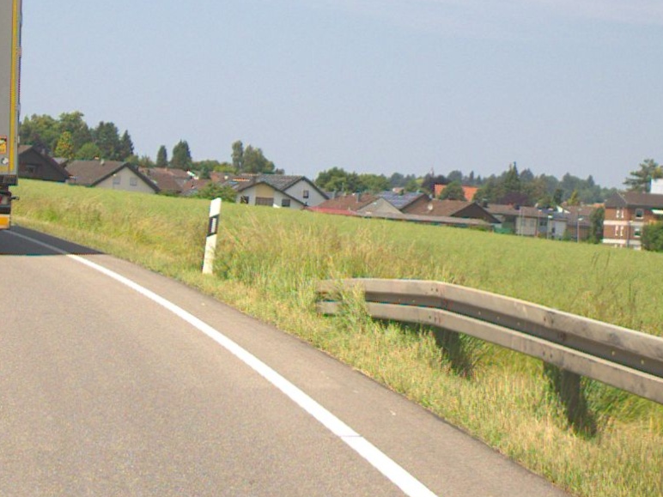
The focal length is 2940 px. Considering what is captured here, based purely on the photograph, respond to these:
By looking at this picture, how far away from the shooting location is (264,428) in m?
16.6

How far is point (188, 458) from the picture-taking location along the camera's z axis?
14.8 meters

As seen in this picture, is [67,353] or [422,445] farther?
[67,353]

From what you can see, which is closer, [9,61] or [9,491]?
[9,491]

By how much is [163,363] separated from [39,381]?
2.10 meters

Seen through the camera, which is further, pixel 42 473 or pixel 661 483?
pixel 42 473

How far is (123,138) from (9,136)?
1.59m

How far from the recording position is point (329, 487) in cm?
1365

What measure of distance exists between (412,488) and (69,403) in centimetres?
487

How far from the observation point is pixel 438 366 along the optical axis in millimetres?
20372

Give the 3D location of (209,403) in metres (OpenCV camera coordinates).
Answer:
(-0.75, 0.95, 18.12)

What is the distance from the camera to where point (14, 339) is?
23.4 m

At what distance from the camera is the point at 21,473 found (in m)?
14.0

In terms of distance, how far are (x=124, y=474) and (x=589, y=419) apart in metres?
3.42

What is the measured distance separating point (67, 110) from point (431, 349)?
20.0 metres

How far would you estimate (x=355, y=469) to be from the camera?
14.4 metres

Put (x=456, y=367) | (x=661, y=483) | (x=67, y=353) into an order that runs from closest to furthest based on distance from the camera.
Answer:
(x=661, y=483) → (x=456, y=367) → (x=67, y=353)

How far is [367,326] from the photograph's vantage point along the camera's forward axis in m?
24.2

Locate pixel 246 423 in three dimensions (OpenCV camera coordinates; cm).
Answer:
(-48, 99, 1672)

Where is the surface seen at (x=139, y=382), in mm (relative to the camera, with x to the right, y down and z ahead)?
(-1270, 883, 19451)

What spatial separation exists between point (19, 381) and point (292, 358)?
10.4ft

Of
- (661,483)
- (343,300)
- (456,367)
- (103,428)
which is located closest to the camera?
(661,483)

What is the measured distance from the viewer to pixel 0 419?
16.8 metres
